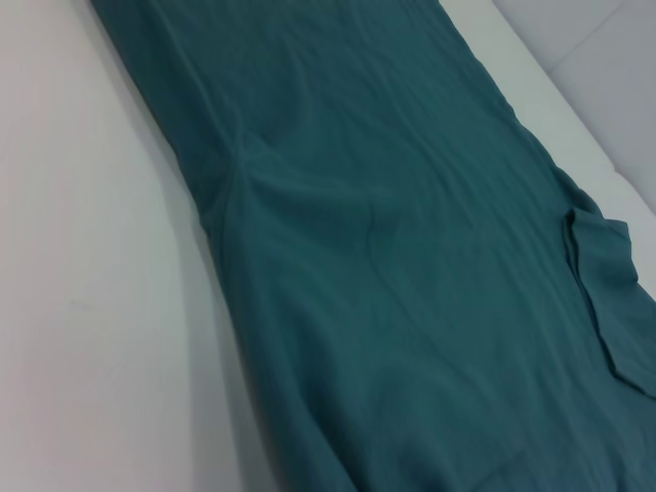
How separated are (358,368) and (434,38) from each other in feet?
1.696

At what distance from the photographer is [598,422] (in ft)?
1.243

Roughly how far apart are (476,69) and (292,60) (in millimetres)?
345

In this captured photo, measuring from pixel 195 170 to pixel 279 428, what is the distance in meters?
0.120

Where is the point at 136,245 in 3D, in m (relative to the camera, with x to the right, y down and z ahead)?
(-0.070, -0.002, 0.237)

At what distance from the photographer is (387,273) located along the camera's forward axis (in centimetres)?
32.5

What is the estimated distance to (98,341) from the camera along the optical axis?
0.664ft

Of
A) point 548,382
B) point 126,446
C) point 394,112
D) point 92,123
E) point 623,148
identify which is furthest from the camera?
point 623,148

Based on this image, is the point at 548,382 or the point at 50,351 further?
the point at 548,382

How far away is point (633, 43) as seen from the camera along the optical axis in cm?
89.2

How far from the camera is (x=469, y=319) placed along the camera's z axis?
35.3 centimetres

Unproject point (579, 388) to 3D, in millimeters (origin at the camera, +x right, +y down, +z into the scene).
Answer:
(160, 86, 390)

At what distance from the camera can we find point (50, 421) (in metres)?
0.178

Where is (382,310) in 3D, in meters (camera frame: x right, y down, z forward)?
(0.030, 0.029, 0.301)

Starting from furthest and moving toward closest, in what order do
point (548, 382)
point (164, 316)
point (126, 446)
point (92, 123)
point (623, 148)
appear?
point (623, 148) → point (548, 382) → point (92, 123) → point (164, 316) → point (126, 446)

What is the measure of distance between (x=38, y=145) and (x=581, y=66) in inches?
35.37

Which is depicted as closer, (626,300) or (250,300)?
(250,300)

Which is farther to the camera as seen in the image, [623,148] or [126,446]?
[623,148]

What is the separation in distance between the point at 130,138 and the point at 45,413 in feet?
0.435

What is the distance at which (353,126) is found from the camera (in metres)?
0.416

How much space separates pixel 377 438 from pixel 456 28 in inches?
24.98

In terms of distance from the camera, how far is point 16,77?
0.821 feet

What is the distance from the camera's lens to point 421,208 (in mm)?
404
